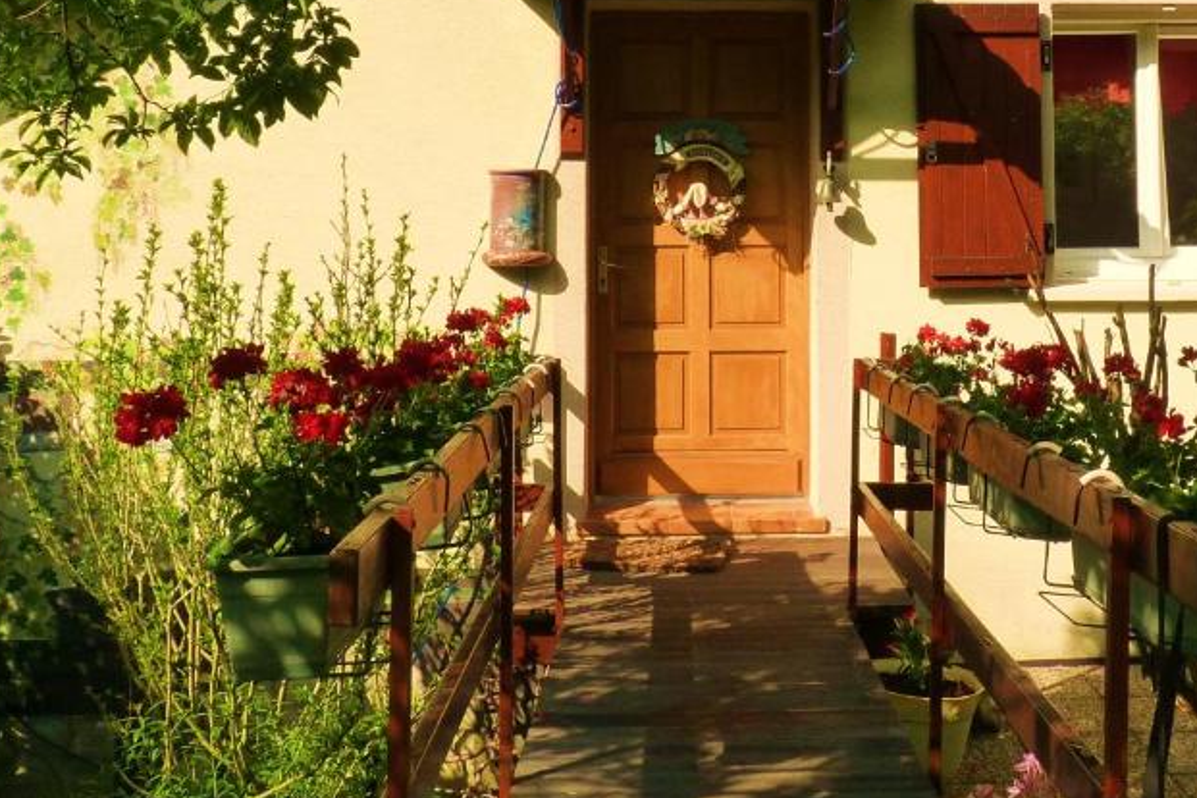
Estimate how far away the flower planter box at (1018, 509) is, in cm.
403.7
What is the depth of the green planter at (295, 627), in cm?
301.0
